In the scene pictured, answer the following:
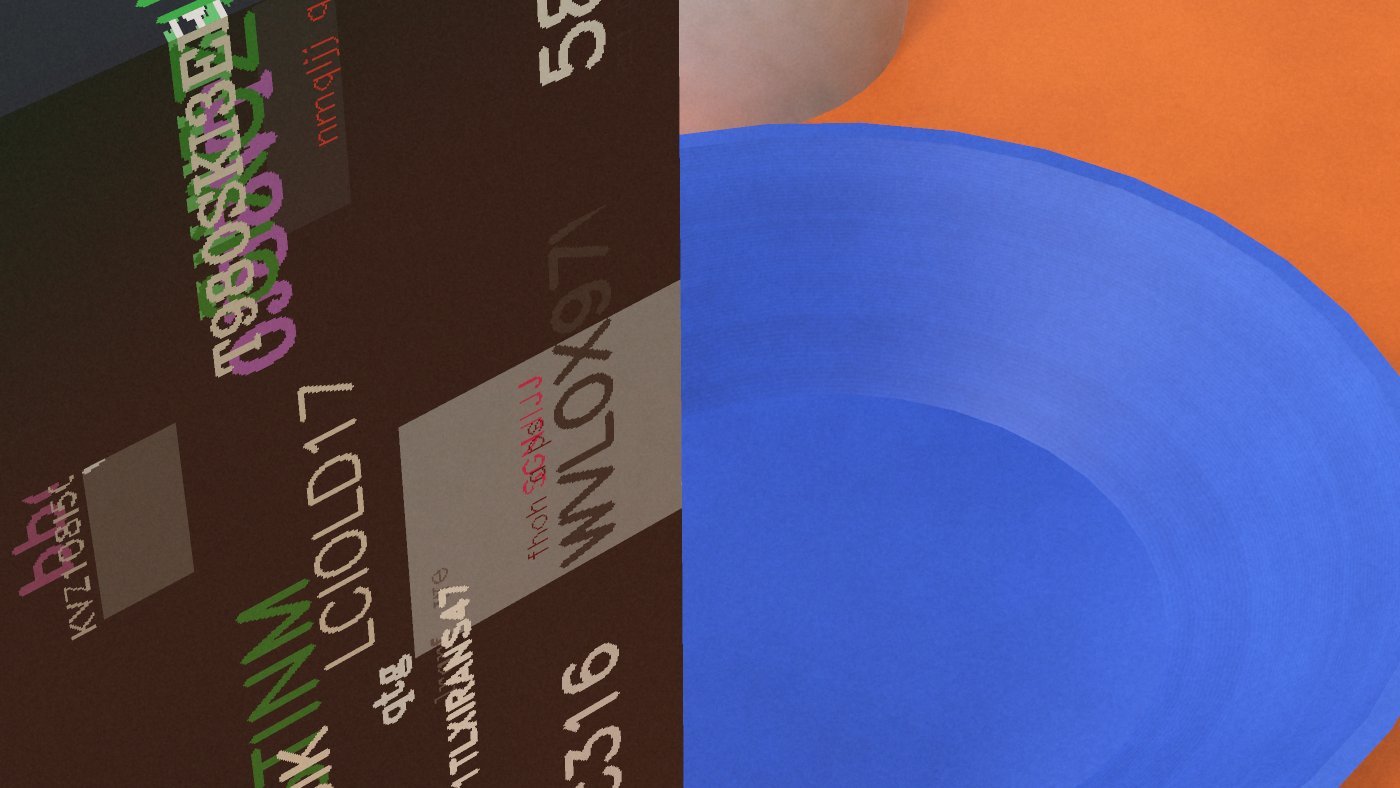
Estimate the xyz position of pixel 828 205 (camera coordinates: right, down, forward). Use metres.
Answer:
(0.017, -0.025, 0.493)

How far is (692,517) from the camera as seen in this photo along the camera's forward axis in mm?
469

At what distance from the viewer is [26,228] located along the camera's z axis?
22.6 cm

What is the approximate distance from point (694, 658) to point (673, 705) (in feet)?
0.496

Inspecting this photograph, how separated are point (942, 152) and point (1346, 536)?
8.2 cm

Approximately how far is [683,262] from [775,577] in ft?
0.166

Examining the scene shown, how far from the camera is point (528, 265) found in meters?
0.259

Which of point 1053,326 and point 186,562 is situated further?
point 1053,326

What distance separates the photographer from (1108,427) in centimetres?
47.7

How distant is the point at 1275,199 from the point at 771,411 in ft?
0.287

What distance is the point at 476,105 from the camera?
247mm

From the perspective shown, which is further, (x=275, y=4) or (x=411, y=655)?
(x=411, y=655)

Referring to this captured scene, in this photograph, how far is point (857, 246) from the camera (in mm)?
492

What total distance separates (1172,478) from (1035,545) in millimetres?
20

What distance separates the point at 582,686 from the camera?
289mm

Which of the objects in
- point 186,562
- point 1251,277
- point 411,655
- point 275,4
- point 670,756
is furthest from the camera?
point 1251,277

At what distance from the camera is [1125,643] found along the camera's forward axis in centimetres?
45.2

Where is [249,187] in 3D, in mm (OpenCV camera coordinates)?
(-29, -13, 237)

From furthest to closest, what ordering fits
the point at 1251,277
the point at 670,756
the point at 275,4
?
the point at 1251,277
the point at 670,756
the point at 275,4

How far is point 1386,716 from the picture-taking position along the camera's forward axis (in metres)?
0.414

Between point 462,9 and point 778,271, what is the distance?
0.252 meters

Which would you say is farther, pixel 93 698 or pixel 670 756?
pixel 670 756

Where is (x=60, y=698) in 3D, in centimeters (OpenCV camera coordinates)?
(-4.3, 2.0, 25.0)
